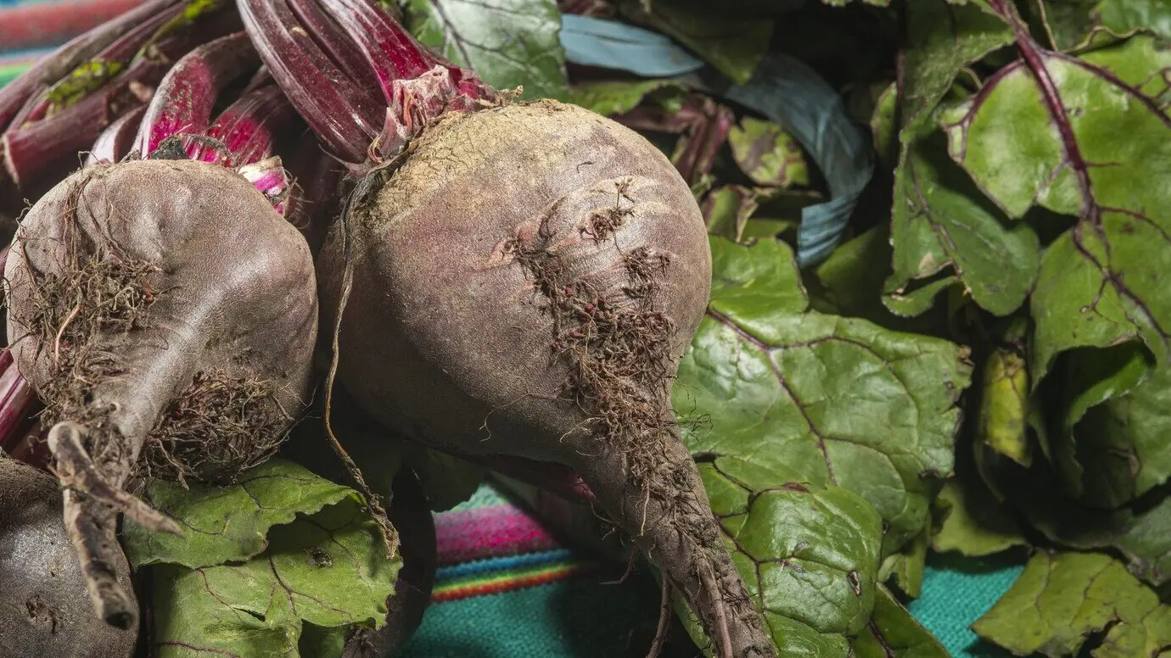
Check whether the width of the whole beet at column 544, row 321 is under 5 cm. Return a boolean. False
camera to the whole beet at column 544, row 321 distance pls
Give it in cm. 33.2 cm
